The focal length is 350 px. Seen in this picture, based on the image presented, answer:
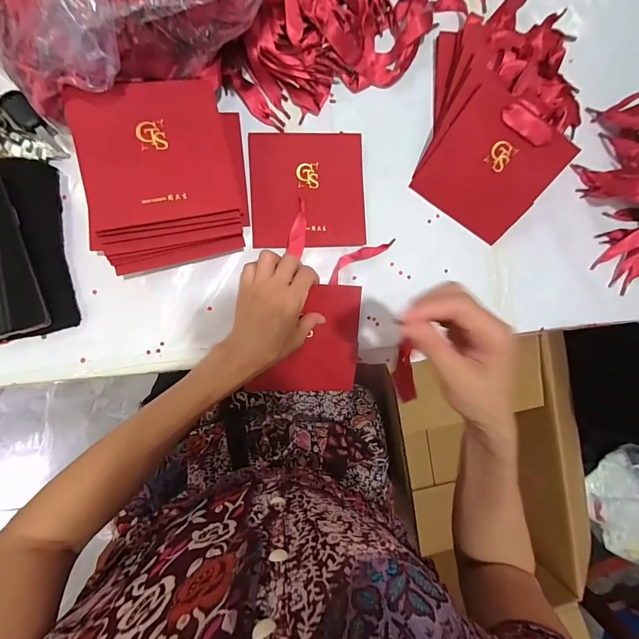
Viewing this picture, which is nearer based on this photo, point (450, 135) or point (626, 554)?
point (450, 135)

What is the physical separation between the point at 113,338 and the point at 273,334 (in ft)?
0.67

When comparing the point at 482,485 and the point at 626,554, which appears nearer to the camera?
the point at 482,485

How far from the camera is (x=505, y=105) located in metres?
0.41

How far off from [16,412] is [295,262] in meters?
1.23

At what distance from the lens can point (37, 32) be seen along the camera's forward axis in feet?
0.97

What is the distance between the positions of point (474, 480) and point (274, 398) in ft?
0.95

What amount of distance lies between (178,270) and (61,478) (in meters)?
0.24

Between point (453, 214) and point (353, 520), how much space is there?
1.287 feet

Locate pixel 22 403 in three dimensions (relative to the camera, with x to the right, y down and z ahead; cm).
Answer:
(-92.9, 26.4, 110.8)

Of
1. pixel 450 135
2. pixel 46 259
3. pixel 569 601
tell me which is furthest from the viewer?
pixel 569 601

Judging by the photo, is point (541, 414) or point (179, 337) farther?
point (541, 414)

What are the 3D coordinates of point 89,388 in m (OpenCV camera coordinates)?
(-0.759, 0.228, 1.165)

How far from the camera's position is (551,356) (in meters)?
0.72

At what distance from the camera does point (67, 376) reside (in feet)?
1.33

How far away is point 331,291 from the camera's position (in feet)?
1.45

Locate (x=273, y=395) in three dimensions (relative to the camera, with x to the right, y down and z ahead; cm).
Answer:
(-6.8, 11.3, 52.5)

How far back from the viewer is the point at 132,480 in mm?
317

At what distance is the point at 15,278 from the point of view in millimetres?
371

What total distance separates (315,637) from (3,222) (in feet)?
1.51

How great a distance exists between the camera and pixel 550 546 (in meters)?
0.77

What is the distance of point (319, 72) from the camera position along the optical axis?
432mm

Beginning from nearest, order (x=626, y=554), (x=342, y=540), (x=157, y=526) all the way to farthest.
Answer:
(x=342, y=540), (x=157, y=526), (x=626, y=554)
